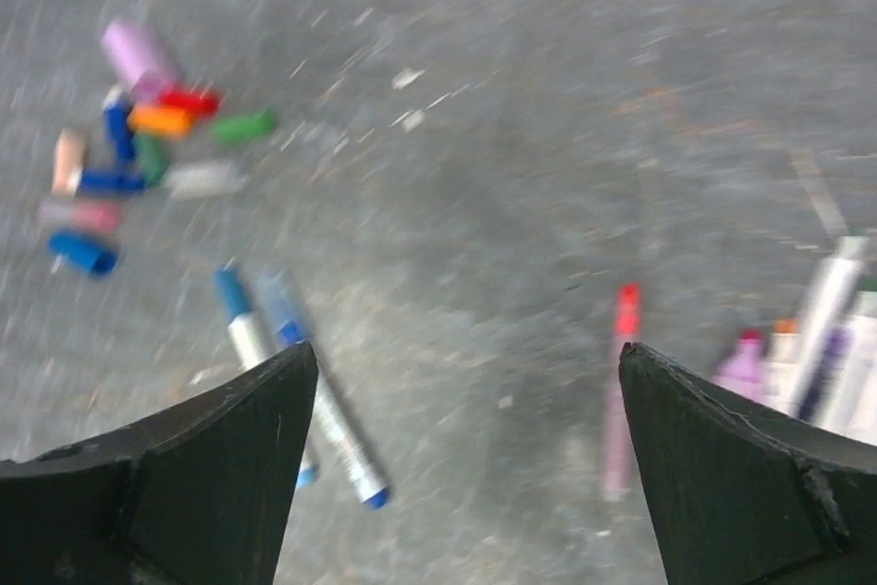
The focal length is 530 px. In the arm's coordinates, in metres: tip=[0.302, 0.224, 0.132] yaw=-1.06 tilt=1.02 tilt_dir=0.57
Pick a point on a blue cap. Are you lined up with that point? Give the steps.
Blue cap: pixel (79, 249)
Where the gripper would land, going straight down: (491, 357)
Gap right in the image ~ -0.226 m
Gap up in the image ~ 0.058 m
Image right, in the arm's axes = (cos(yaw), sin(yaw)) = (cos(-1.06), sin(-1.06)) = (0.489, -0.872)
Image up, in the arm's axes = (-sin(yaw), cos(yaw)) = (0.872, 0.489)
Move = gap right * image right + gap up * image up = -0.226 * (0.489, -0.872) + 0.058 * (0.872, 0.489) = (-0.060, 0.225) m
New position = tip + move = (0.302, 0.224) + (-0.060, 0.225) = (0.242, 0.449) m
Length of the move = sqrt((-0.060)**2 + 0.225**2) = 0.233 m
Lined up (within 0.02 m)? 0.233 >= 0.02, so no
